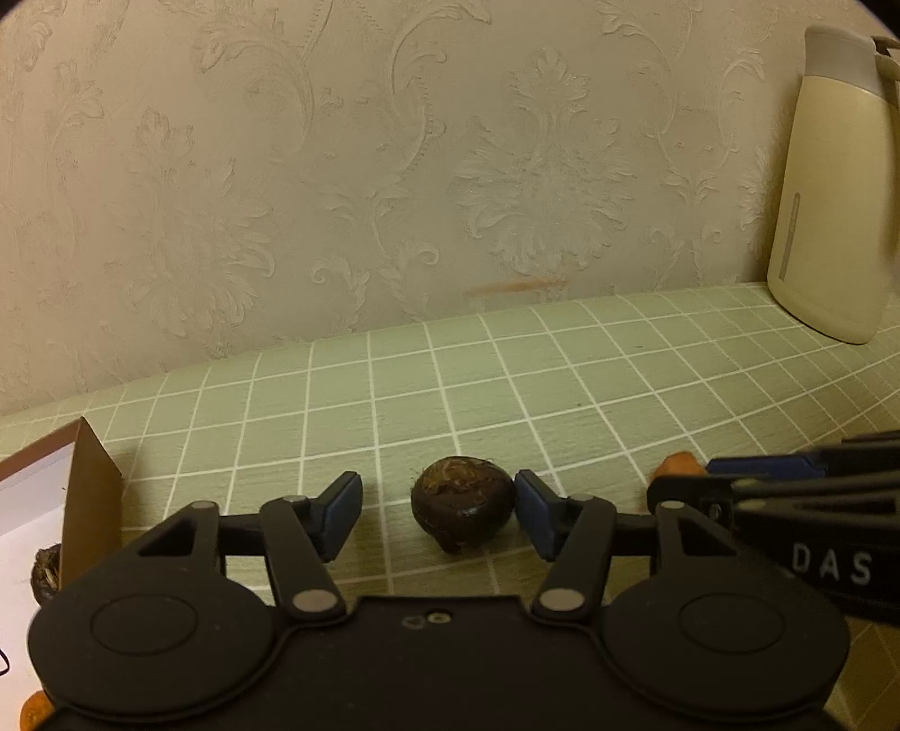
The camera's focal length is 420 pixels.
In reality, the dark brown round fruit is 34 mm wide.
